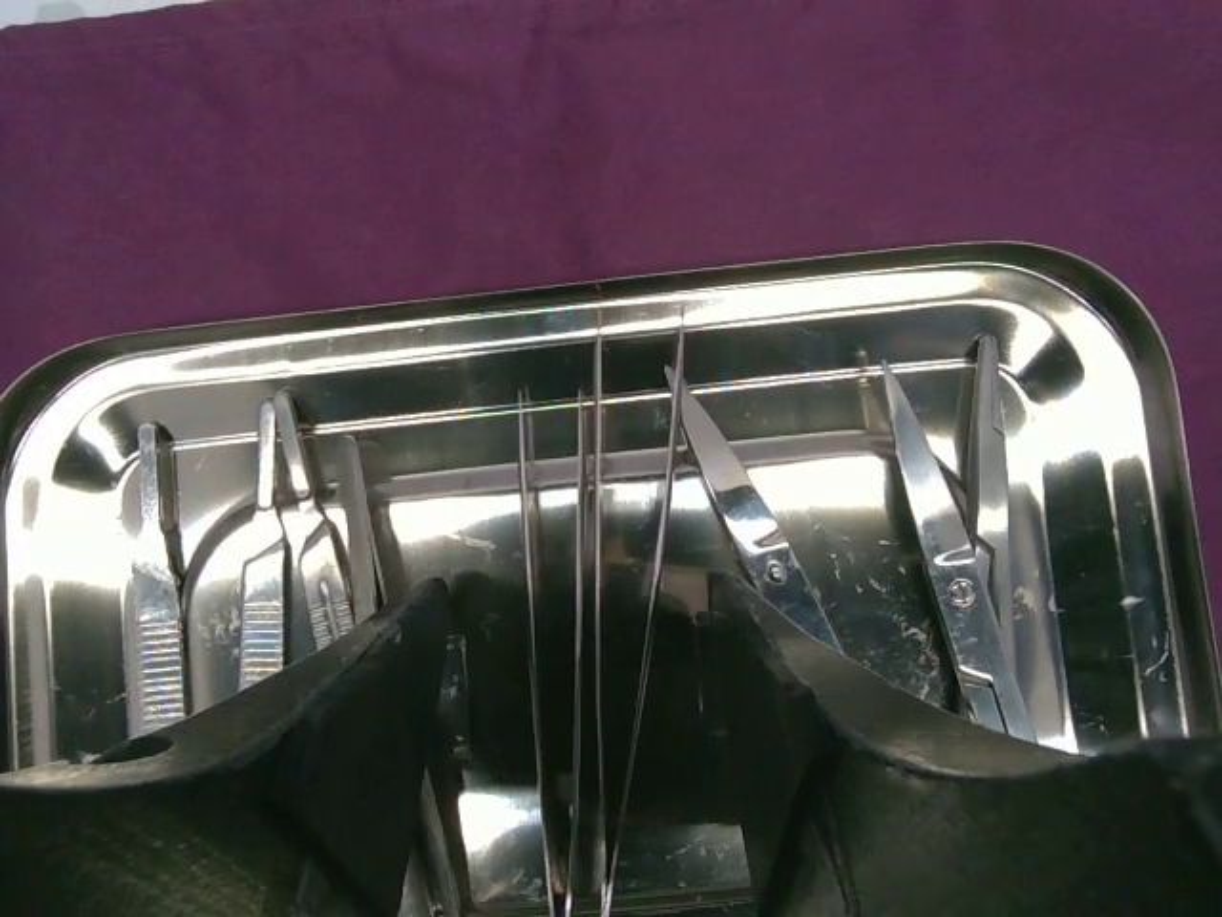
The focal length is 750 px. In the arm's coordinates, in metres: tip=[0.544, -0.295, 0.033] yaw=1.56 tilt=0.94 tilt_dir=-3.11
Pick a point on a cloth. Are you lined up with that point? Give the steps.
Cloth: at (249, 157)
Going straight down, the gripper lands at: (585, 585)
Offset right in the image ≈ -0.077 m
Offset up in the image ≈ 0.094 m
Image right, in the arm's axes = (cos(yaw), sin(yaw)) = (cos(1.56), sin(1.56)) = (0.011, 1.000)
Image up, in the arm's axes = (-sin(yaw), cos(yaw)) = (-1.000, 0.011)
Move = offset right * image right + offset up * image up = -0.077 * (0.011, 1.000) + 0.094 * (-1.000, 0.011) = (-0.095, -0.076) m
New position = tip + move = (0.544, -0.295) + (-0.095, -0.076) = (0.449, -0.371) m
Distance to move = sqrt((-0.095)^2 + (-0.076)^2) = 0.122 m
Lined up (within 0.02 m)? 0.122 >= 0.02, so no
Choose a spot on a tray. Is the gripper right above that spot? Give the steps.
Tray: at (422, 381)
Going straight down, the gripper lands at: (585, 585)
Offset right in the image ≈ -0.035 m
Offset up in the image ≈ 0.043 m
Image right, in the arm's axes = (cos(yaw), sin(yaw)) = (cos(1.56), sin(1.56)) = (0.011, 1.000)
Image up, in the arm's axes = (-sin(yaw), cos(yaw)) = (-1.000, 0.011)
Move = offset right * image right + offset up * image up = -0.035 * (0.011, 1.000) + 0.043 * (-1.000, 0.011) = (-0.043, -0.035) m
New position = tip + move = (0.544, -0.295) + (-0.043, -0.035) = (0.501, -0.330) m
Distance to move = sqrt((-0.043)^2 + (-0.035)^2) = 0.055 m
Lined up (within 0.02 m)? 0.055 >= 0.02, so no
